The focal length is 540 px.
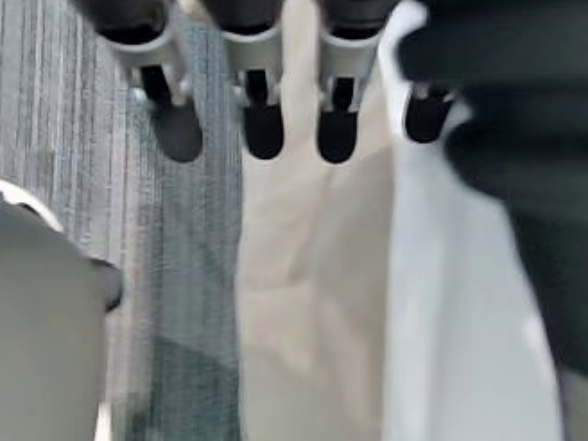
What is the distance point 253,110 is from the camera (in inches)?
6.63

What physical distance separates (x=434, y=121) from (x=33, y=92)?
715 millimetres

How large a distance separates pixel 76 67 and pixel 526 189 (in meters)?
0.763

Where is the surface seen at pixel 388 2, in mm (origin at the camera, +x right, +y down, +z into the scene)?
(20, -46, 113)

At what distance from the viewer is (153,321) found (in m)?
0.714

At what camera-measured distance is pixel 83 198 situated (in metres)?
0.730

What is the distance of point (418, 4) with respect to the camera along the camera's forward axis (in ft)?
0.219

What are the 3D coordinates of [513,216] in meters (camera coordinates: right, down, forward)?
(0.028, -0.001, 0.068)

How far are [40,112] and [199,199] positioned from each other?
252 mm

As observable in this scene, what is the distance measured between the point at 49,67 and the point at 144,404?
1.523ft

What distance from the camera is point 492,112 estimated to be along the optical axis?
0.066 meters

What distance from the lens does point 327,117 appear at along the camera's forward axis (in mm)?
165

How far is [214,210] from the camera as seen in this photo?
2.309 feet

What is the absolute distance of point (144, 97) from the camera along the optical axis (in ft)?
0.481

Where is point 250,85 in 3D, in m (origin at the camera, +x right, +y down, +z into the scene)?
(-0.013, -0.040, 0.157)

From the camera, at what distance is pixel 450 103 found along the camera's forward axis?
0.150 meters

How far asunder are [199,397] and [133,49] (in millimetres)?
641

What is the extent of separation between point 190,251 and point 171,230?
39 millimetres
